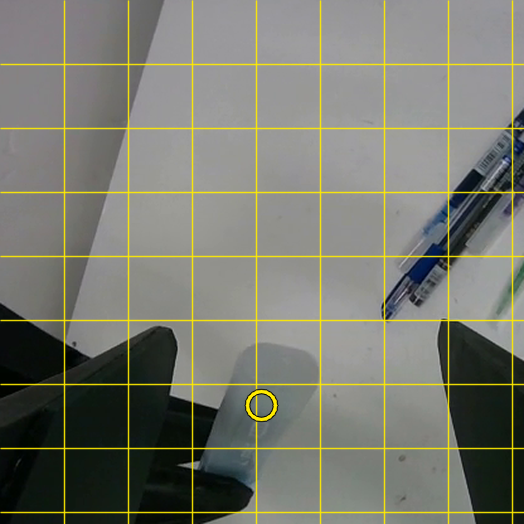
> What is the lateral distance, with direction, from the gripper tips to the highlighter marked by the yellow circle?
I'd say 1.3 centimetres left.
